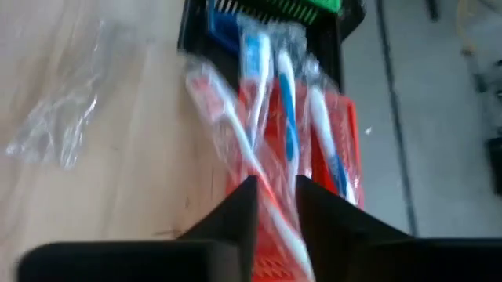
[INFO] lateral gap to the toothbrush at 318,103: 39 mm to the right
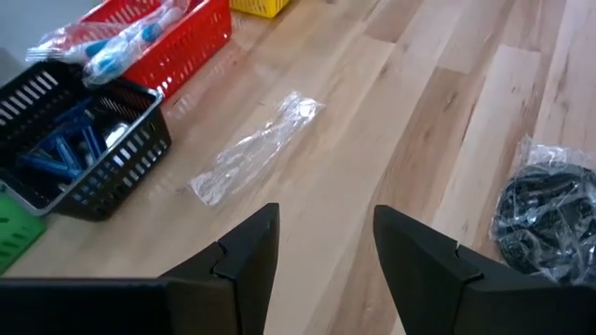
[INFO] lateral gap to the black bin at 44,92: 254 mm to the left
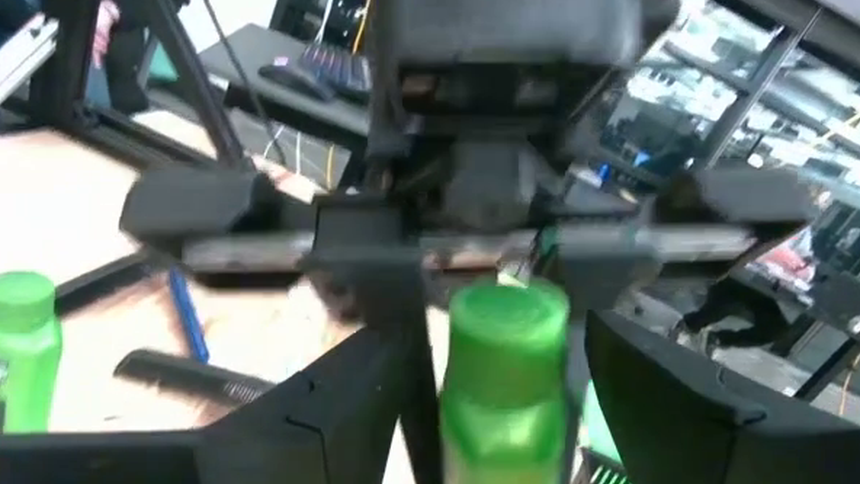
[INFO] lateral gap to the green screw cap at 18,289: 192 mm to the left
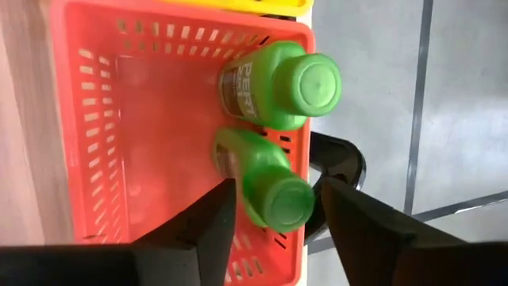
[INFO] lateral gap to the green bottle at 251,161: 14 mm to the left
